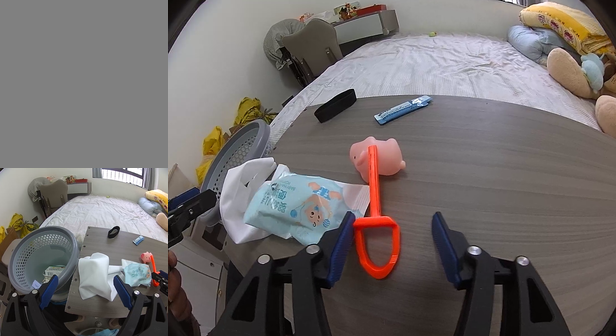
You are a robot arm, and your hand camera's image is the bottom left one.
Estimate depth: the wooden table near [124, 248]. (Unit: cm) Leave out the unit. 24.3
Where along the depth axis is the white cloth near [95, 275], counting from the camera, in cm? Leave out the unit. 14.3
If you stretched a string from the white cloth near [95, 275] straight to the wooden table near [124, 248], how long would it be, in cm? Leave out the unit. 16.5
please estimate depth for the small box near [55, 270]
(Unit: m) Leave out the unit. 0.376
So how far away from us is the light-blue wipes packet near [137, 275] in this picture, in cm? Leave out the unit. 14.8
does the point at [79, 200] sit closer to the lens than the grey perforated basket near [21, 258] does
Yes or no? no
